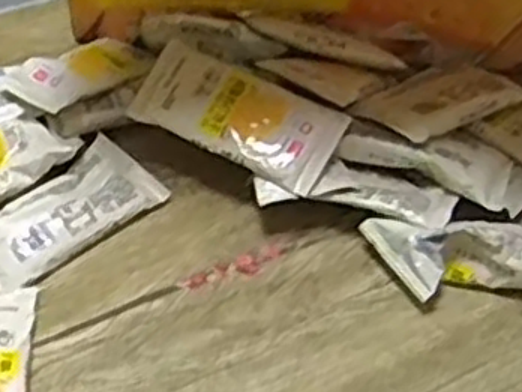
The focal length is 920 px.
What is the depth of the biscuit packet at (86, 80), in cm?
66.7
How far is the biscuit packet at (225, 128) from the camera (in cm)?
61.6
